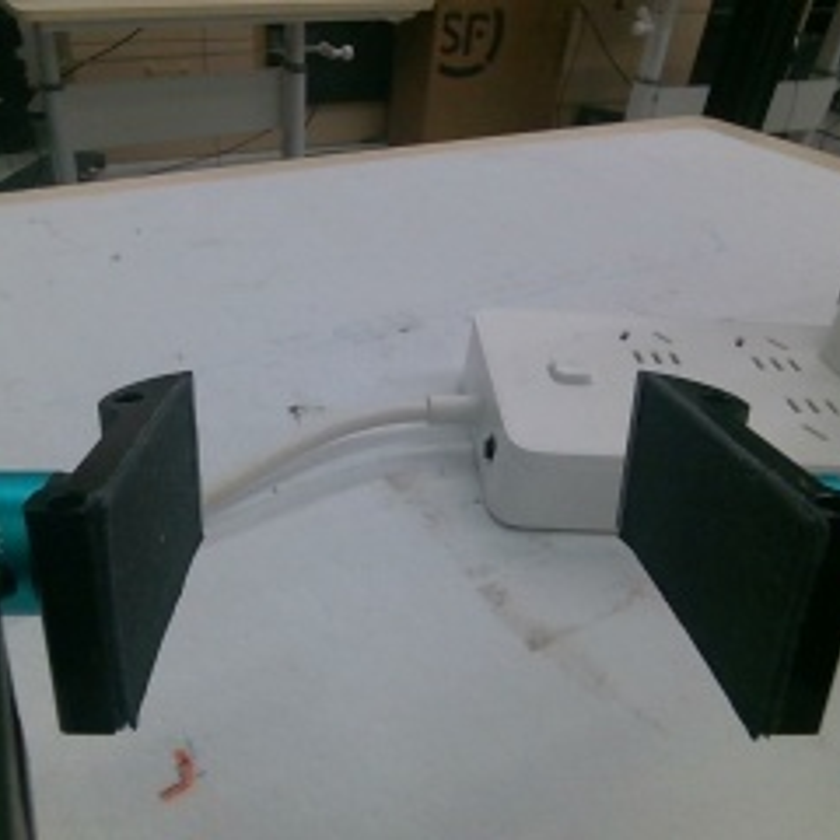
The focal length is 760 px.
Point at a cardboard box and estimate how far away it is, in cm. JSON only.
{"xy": [477, 68], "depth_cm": 250.2}
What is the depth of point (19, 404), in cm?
26.9
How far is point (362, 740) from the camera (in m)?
0.171
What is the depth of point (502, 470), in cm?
22.4
